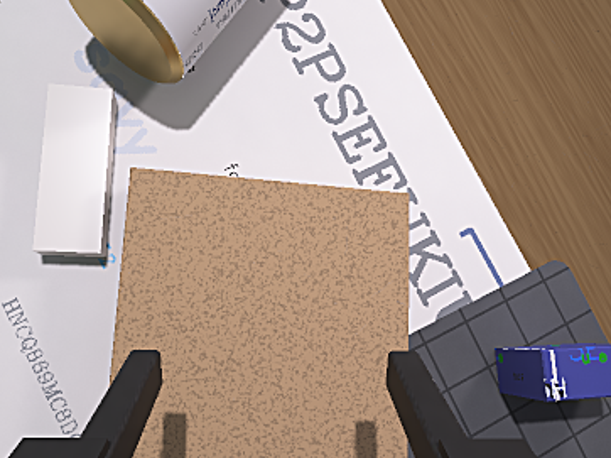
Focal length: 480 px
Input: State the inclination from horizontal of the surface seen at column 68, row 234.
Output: About 0 deg.
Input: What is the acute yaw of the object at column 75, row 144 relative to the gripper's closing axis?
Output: About 89 deg.
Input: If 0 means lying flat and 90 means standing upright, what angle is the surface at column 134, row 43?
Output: About 90 deg.
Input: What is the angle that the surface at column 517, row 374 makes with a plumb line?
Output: About 0 deg.
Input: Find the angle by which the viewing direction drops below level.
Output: About 73 deg.
